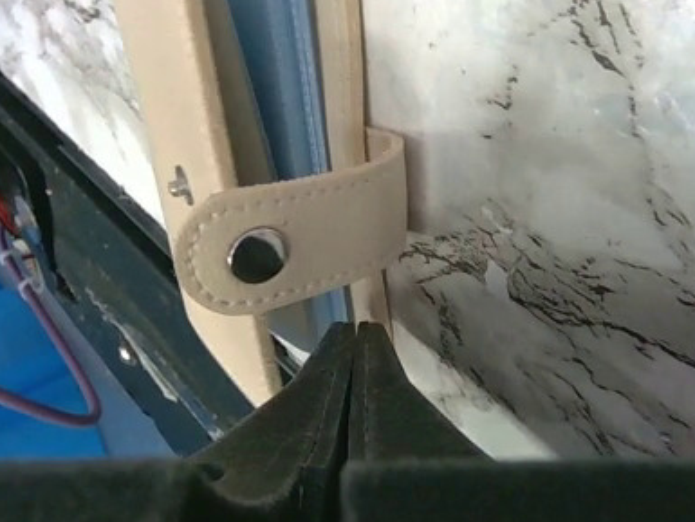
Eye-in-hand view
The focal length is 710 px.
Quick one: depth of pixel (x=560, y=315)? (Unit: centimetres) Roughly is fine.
12
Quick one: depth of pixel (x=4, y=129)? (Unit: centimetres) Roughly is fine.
38
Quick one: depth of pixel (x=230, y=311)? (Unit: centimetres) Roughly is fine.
12
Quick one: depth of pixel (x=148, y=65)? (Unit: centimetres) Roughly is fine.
14
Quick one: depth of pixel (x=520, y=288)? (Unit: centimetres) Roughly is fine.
12
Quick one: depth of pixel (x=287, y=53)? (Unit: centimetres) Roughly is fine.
13
